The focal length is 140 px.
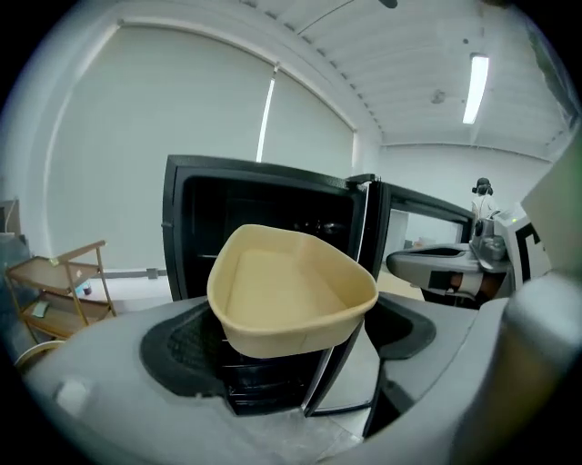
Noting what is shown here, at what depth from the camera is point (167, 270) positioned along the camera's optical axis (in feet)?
0.59

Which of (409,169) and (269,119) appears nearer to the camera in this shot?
(269,119)

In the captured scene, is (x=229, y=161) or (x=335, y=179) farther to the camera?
(x=335, y=179)

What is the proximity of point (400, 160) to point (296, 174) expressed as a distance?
3.49 metres

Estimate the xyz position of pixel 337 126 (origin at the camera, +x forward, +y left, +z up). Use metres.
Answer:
(1.769, -0.701, 1.607)

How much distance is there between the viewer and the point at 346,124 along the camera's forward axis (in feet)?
6.30

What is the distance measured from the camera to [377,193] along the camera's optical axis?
0.22 meters

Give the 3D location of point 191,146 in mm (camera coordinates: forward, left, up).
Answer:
(766, 725, 605)

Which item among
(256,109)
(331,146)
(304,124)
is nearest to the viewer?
(256,109)

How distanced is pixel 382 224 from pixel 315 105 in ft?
6.55

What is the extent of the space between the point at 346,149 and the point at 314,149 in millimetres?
847

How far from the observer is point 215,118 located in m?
0.81

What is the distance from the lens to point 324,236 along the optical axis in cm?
32.0

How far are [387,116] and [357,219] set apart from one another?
3.04 metres

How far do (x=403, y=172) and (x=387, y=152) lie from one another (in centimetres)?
59.8

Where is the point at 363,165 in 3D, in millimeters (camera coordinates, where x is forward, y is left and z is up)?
(2115, -1236, 1133)

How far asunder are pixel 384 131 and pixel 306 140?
2.27 m

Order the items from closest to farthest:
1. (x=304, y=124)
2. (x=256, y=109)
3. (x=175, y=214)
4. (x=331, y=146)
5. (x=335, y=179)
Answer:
(x=175, y=214)
(x=335, y=179)
(x=256, y=109)
(x=304, y=124)
(x=331, y=146)

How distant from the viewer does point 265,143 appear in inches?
44.76

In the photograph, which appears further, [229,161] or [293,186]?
[293,186]

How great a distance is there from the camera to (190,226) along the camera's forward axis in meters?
0.21

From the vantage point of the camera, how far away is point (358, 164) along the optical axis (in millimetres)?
2172

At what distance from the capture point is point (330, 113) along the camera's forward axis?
1.61m
